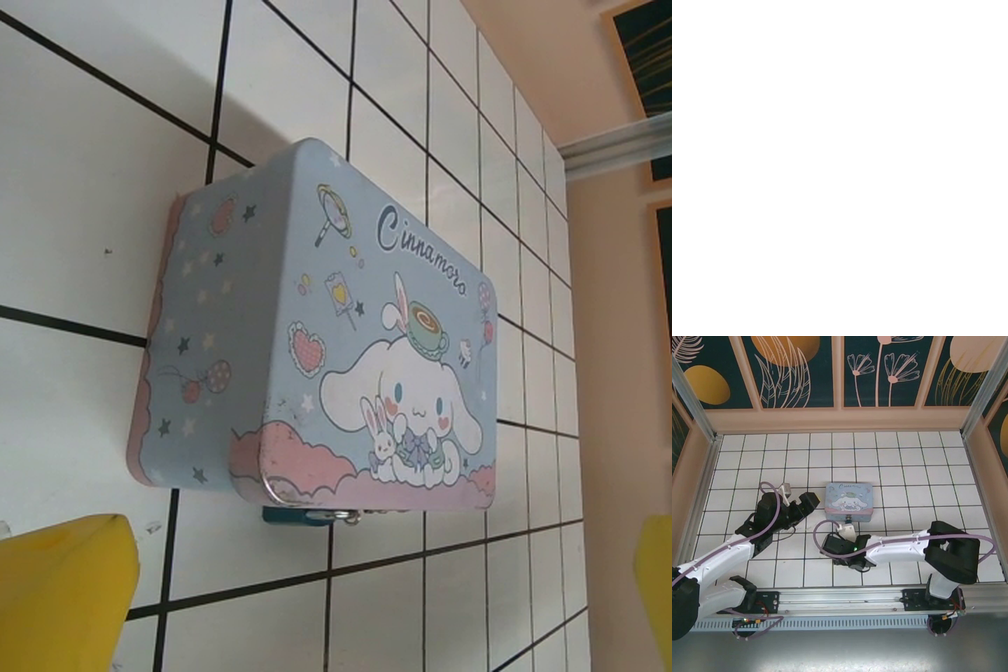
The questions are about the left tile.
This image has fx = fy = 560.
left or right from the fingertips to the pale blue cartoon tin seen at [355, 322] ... Left.
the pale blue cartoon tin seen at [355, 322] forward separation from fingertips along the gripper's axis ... 12 cm.
